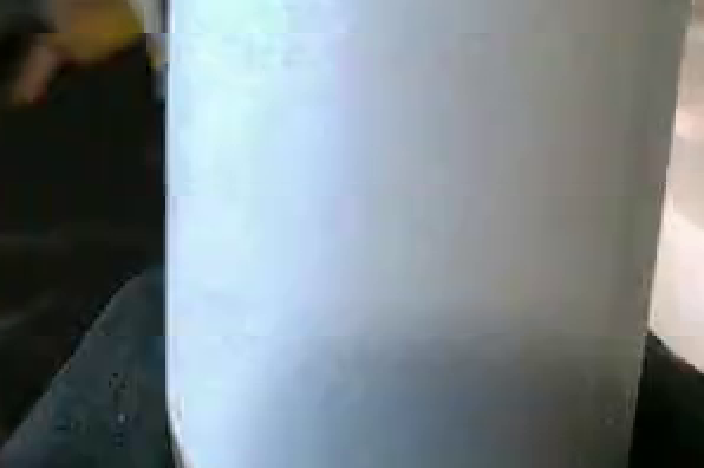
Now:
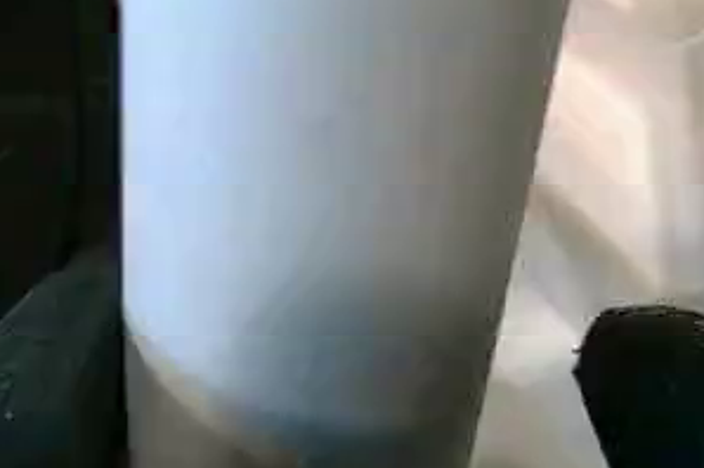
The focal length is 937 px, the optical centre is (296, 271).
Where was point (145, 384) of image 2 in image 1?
moved
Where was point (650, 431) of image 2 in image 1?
on the gripper
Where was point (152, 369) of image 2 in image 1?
moved
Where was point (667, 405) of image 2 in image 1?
on the gripper
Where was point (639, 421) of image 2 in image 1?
on the gripper
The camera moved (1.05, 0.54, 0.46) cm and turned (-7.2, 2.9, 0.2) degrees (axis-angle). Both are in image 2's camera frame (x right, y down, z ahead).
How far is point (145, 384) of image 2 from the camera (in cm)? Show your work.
Same point in image 1: it moved, so can't triangulate
Depth by eye ≈ 8.4 cm
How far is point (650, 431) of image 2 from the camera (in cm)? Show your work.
Same point in image 1: it moves with the camera, so can't triangulate
Depth by eye ≈ 9.1 cm
